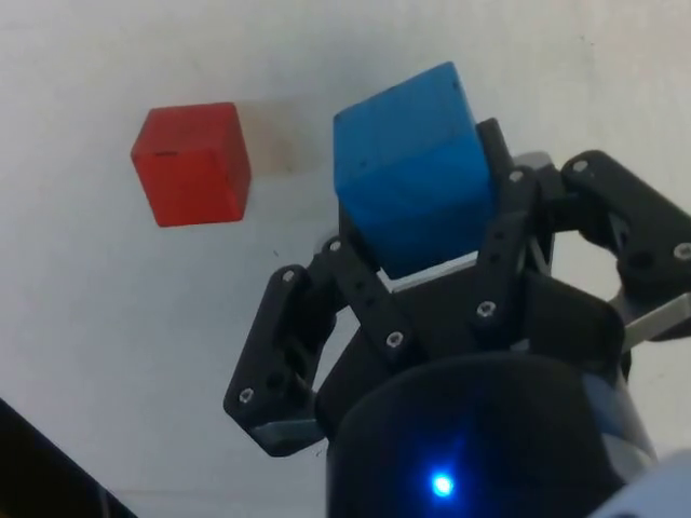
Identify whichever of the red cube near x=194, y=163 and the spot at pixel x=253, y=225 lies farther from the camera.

the spot at pixel x=253, y=225

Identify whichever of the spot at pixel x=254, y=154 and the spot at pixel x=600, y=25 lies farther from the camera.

the spot at pixel x=254, y=154

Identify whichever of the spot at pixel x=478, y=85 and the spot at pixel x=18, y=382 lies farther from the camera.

the spot at pixel x=18, y=382

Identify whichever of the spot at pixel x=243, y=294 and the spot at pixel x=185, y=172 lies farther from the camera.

the spot at pixel x=243, y=294

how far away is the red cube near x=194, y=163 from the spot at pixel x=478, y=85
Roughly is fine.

0.16 metres

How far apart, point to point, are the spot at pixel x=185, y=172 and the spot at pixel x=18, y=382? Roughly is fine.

0.32 metres

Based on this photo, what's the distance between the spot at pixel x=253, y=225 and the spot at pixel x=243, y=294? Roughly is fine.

0.07 metres

